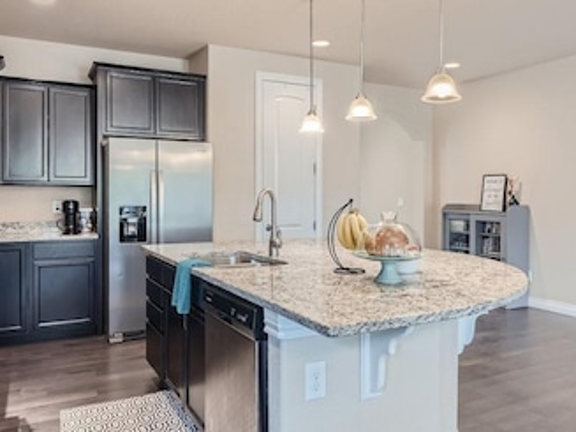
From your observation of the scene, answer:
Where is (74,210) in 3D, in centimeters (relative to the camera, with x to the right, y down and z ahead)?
(-197, -5, 490)

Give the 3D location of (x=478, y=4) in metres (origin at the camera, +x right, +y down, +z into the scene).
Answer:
(1.44, -1.59, 3.71)

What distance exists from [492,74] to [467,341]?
4.69 metres

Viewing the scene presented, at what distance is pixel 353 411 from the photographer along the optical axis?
1.71 metres

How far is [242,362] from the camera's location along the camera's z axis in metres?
1.87

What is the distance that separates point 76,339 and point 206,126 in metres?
2.23

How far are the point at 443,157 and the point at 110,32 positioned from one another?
14.3 ft

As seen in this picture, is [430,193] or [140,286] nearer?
[140,286]

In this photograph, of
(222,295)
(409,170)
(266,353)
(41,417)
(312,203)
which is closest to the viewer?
(266,353)

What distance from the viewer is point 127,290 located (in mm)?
4568

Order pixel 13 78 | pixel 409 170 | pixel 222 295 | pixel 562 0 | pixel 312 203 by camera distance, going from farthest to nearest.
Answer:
pixel 409 170 > pixel 312 203 > pixel 13 78 > pixel 562 0 > pixel 222 295

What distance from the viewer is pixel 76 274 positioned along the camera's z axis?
4610 millimetres

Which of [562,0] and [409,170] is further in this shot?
[409,170]

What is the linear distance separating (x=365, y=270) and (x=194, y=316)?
34.3 inches

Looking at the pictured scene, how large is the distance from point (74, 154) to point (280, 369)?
3834 mm

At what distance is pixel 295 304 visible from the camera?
1.56m

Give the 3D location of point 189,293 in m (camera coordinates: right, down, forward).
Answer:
(-0.46, 0.37, 2.46)

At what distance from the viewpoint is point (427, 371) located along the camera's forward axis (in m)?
1.86

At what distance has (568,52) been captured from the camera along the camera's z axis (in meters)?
4.89

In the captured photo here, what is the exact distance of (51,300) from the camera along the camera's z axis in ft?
14.8

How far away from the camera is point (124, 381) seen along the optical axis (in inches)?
139

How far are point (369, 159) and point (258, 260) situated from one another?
13.5 feet

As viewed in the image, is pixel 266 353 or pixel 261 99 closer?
pixel 266 353
